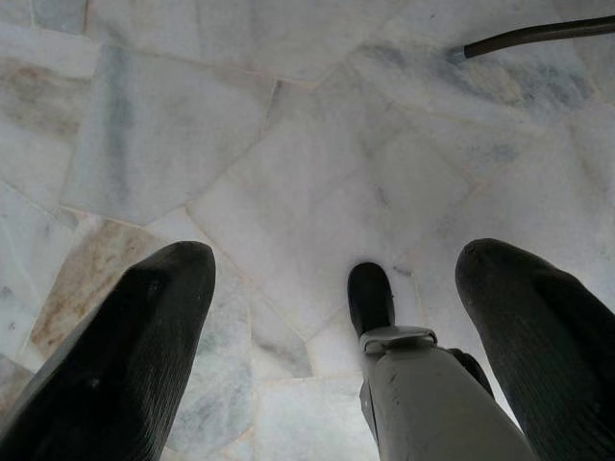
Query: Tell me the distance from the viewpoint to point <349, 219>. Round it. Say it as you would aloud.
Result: sixty-seven centimetres
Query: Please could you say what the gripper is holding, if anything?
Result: It doesn't appear to be holding anything.
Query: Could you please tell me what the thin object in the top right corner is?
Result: A dark hose or tube
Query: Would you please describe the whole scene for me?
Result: The camera looks down at a floor of irregular pale stone pieces with grey and brown veining. Two dark gripper fingers reach in from the lower corners, and between them is a light grey pole-like part with a rounded black end. A dark, tube-like object enters from the top right.
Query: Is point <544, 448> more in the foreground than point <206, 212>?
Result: yes
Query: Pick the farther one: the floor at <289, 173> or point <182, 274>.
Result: the floor at <289, 173>
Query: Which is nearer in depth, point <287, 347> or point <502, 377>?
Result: point <502, 377>
